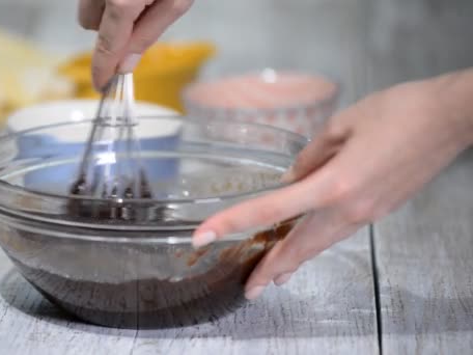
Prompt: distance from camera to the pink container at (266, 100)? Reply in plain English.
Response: Looks like 1433 millimetres.

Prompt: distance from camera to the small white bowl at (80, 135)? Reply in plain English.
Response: Looks like 1106 millimetres.

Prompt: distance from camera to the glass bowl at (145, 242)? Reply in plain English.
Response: Looks like 923 millimetres.

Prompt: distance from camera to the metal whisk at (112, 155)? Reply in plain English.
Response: Looks like 1092 millimetres.

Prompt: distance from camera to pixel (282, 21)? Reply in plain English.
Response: Looks like 1904 millimetres.

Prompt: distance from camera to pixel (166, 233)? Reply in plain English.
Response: Looks like 920 millimetres.

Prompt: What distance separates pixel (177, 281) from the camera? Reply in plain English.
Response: About 934 millimetres from the camera.

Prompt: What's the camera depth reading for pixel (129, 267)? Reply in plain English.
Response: It's 927 millimetres away.

